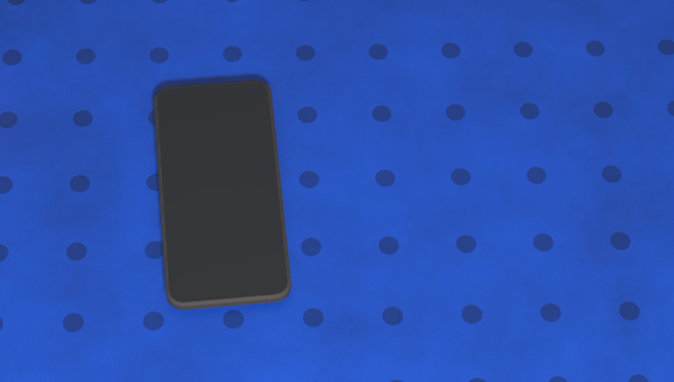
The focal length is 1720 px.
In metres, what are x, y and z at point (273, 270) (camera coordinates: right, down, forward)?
(-0.036, 0.045, 0.966)

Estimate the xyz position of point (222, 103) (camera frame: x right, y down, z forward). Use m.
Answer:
(-0.068, -0.052, 1.021)

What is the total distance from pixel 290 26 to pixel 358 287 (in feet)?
0.60

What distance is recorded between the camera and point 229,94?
40.30 inches

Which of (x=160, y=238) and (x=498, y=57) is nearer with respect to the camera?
(x=160, y=238)

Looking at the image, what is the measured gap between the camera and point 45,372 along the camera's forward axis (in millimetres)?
942

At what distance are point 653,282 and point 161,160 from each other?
0.29m

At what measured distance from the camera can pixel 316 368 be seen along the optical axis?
3.105ft

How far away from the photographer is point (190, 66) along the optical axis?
3.421ft

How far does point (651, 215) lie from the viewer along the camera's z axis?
99.9cm

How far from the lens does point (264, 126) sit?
1.01 meters

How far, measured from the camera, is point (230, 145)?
3.301ft

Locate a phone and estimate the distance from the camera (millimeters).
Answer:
(220,196), 989 millimeters

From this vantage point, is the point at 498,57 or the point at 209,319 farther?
the point at 498,57

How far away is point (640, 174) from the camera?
39.84 inches

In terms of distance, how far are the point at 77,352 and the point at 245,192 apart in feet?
0.44

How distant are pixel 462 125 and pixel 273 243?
0.14m
